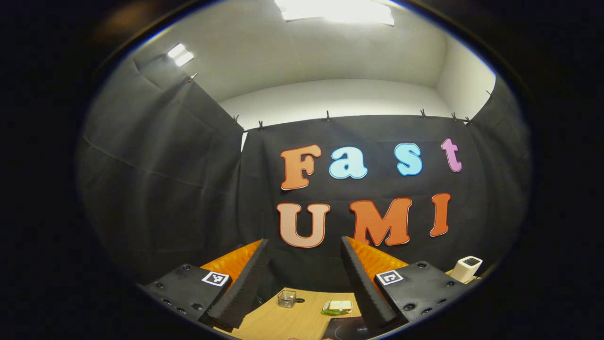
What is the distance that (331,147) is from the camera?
0.88m

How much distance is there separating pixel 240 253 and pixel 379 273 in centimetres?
11.3

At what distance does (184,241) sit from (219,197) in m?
0.36

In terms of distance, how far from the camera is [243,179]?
96.7 centimetres

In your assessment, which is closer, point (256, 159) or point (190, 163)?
point (190, 163)

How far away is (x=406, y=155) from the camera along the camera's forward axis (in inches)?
27.98

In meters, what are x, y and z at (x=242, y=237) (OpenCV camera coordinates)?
(-0.375, 0.479, 0.819)

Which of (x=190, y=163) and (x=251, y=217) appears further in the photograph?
(x=251, y=217)

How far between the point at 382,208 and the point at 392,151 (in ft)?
1.21

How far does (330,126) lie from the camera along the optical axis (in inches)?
37.28

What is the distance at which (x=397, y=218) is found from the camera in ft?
2.03

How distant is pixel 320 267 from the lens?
66.5 cm

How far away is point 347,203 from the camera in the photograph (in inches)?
28.65

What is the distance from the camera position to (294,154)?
3.049 feet

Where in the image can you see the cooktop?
(344,327)

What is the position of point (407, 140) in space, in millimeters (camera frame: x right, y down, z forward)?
(656, -214, 745)

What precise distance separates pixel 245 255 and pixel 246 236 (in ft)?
2.82
